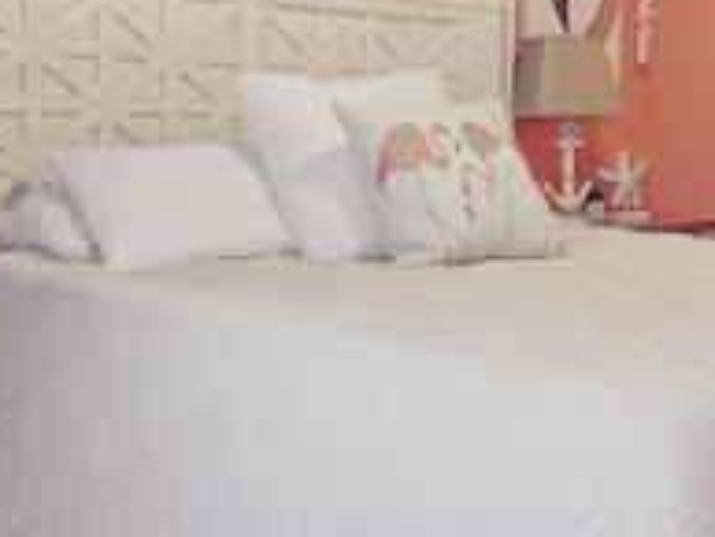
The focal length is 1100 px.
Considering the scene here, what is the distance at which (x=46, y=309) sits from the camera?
91.9 inches

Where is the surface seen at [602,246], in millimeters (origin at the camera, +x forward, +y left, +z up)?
(2686, -599, 51)

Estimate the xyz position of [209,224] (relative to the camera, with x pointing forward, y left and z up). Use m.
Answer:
(2.58, 0.30, 0.11)

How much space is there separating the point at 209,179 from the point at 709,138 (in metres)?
2.29

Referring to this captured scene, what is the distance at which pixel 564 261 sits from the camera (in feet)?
8.05

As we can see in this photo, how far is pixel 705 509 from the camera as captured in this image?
1.16m

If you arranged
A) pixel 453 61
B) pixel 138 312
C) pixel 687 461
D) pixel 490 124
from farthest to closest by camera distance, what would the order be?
pixel 453 61, pixel 490 124, pixel 138 312, pixel 687 461

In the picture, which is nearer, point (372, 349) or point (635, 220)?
point (372, 349)

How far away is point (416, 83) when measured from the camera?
9.71 ft

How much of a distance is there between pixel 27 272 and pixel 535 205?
104 centimetres

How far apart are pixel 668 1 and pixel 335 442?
10.7 feet

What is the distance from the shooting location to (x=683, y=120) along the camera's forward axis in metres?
4.28

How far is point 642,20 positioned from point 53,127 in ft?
8.02

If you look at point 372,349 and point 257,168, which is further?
point 257,168

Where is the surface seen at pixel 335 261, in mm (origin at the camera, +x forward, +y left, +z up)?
(2506, 32, 22)

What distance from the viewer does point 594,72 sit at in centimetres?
372

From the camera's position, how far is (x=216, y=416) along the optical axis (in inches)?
71.6

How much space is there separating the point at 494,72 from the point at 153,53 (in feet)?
3.82

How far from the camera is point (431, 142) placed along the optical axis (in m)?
2.46

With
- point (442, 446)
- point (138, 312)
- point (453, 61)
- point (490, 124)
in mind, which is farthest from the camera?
point (453, 61)

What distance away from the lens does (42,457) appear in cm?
223

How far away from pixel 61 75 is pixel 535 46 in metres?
1.57
